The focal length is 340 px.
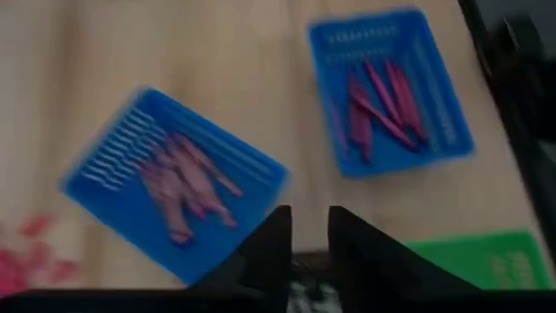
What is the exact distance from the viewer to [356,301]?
0.260 feet

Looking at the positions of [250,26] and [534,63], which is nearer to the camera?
[534,63]

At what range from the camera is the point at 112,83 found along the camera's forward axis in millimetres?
372

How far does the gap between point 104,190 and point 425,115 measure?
0.311 m

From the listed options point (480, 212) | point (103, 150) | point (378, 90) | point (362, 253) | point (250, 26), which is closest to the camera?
point (362, 253)

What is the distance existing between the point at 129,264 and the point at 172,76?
0.197m

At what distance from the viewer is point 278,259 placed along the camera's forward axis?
0.229 ft

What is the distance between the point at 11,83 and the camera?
0.376 m

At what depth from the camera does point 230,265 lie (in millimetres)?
67

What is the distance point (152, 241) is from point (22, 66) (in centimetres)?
26.6

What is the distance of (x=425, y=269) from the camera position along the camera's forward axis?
2.55 inches

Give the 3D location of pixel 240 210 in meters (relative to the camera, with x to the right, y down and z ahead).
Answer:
(-0.034, 0.050, 0.316)

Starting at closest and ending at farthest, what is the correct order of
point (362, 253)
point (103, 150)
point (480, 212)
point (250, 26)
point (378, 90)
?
point (362, 253), point (103, 150), point (480, 212), point (378, 90), point (250, 26)

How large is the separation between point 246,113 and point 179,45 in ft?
0.380

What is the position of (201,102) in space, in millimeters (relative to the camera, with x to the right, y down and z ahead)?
(-80, -57, 361)

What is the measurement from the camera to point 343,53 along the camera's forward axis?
35.2 cm

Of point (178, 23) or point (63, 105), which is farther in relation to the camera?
point (178, 23)

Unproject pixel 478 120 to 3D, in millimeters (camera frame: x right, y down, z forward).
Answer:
(206, -37, 343)

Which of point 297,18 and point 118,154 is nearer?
point 118,154

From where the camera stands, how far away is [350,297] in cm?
8.3

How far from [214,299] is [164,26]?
41.5 centimetres

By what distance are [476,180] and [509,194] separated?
1.27 inches

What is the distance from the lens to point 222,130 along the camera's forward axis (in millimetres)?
284
